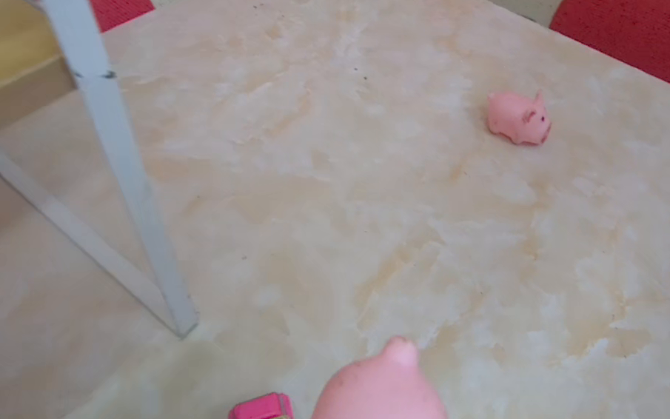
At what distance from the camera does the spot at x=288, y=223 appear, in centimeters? Approximately 32.2 cm
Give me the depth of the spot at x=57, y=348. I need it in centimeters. Approximately 27.0 cm
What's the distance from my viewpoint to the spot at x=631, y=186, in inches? Approximately 13.3 in
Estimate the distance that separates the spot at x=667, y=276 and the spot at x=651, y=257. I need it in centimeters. Approximately 1.4 cm
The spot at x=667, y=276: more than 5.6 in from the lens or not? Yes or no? Yes
